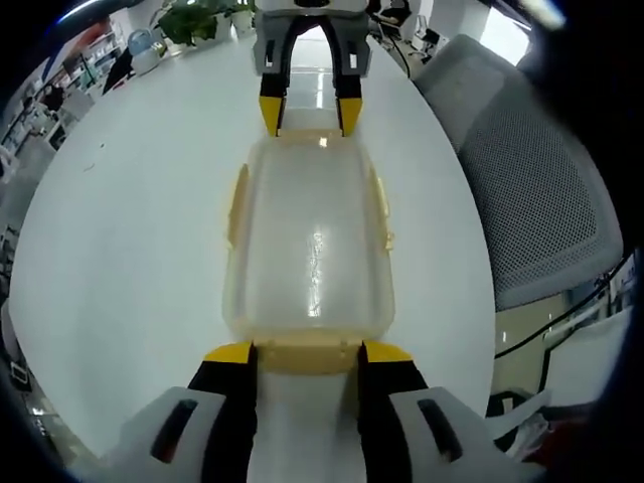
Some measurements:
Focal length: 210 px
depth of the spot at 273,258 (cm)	14
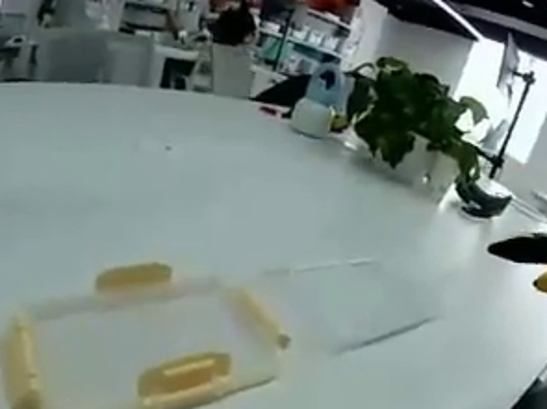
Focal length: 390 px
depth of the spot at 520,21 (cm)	401
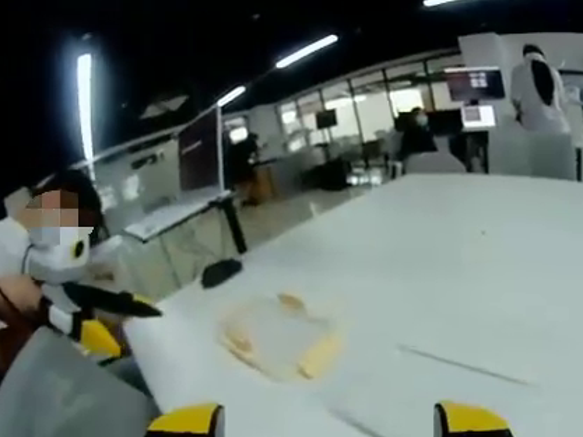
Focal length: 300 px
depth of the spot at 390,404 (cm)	22
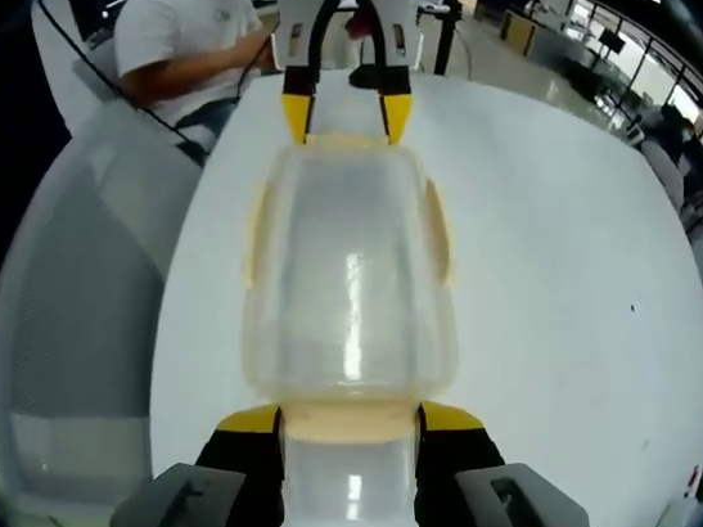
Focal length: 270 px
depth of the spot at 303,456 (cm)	18
